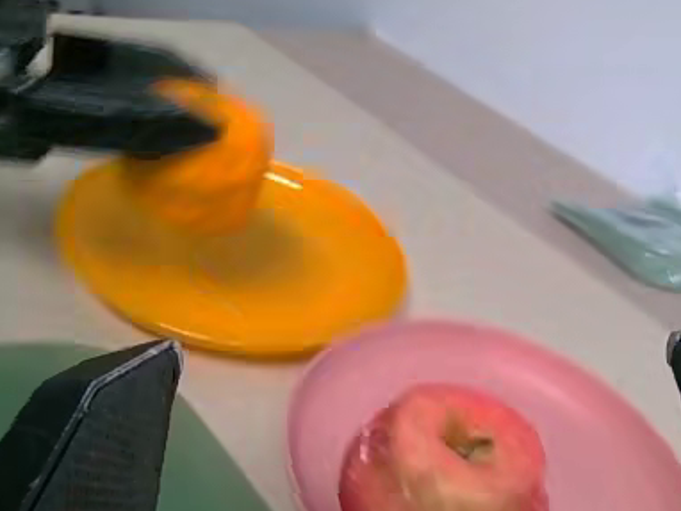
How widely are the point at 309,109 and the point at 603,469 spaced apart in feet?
1.50

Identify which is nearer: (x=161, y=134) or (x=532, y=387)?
(x=161, y=134)

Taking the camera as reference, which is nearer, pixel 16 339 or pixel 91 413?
pixel 91 413

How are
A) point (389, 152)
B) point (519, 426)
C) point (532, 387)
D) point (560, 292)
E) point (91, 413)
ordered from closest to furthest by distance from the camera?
point (91, 413)
point (519, 426)
point (532, 387)
point (560, 292)
point (389, 152)

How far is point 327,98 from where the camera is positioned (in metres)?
0.72

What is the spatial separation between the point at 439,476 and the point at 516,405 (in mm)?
139

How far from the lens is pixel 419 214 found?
1.775ft

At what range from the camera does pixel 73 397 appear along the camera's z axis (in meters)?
0.07

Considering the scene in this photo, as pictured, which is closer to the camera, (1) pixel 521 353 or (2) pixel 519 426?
(2) pixel 519 426

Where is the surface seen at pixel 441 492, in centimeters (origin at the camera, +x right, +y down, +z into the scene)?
(3.4, 8.1, 23.3)

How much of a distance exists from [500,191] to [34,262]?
1.318 feet

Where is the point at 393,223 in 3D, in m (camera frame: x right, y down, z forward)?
(0.038, -0.023, 0.516)

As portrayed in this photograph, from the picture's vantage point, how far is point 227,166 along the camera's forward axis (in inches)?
12.48

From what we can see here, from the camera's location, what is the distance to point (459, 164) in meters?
0.66

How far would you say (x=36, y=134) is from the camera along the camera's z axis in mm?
279

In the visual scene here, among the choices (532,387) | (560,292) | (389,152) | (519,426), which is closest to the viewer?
(519,426)

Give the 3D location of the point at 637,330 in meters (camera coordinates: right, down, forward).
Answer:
(0.204, 0.051, 0.476)

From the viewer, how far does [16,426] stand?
0.230 ft

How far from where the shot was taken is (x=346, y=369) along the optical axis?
347 millimetres

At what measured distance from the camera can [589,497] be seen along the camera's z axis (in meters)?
0.32

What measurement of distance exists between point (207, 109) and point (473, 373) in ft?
0.62

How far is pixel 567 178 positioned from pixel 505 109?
0.11 metres

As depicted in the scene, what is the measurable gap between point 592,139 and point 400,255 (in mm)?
327
